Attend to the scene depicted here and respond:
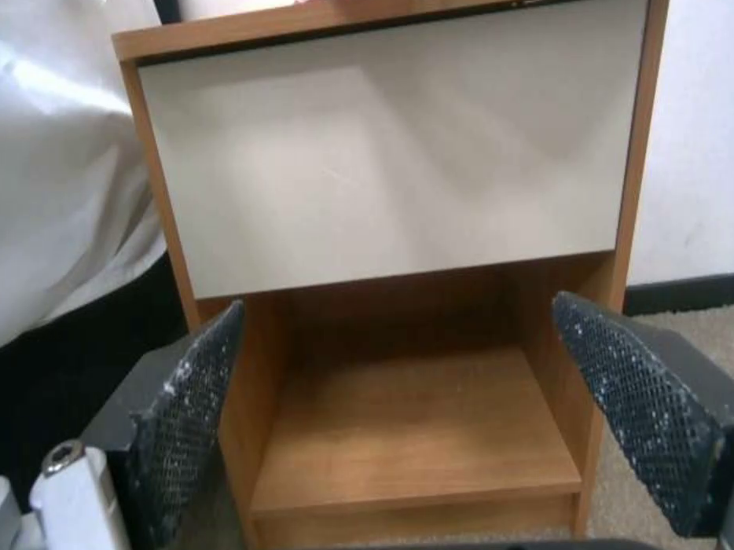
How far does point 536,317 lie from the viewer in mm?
525

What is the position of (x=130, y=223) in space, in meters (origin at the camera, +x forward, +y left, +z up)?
(0.371, 0.231, 0.038)

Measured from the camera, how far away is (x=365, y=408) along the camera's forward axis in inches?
21.25

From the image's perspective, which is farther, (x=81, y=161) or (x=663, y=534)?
(x=663, y=534)

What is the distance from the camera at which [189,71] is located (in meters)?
0.278

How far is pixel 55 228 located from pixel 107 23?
16.5cm

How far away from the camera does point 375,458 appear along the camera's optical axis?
1.575 ft

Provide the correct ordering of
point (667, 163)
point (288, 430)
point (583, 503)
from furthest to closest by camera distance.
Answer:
point (667, 163), point (288, 430), point (583, 503)

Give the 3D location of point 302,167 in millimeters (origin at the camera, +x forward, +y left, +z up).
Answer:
(303, 50, 63)

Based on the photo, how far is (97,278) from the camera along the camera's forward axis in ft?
1.123

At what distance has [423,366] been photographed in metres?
0.591

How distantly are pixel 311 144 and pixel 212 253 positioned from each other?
0.374 ft

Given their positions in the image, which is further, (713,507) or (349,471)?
(349,471)

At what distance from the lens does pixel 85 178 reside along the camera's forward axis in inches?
12.74

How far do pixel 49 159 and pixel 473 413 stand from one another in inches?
19.41

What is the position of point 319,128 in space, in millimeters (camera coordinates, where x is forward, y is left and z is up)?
(292, 36, 84)

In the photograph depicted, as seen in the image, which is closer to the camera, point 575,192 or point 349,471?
point 575,192

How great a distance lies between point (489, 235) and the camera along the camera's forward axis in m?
0.319

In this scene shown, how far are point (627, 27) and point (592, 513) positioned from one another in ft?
1.352

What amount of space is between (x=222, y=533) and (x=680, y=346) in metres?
0.537

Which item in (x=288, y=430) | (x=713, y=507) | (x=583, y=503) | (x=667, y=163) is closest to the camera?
(x=713, y=507)

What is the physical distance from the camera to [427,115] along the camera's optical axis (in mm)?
288

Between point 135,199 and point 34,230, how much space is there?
0.097 m
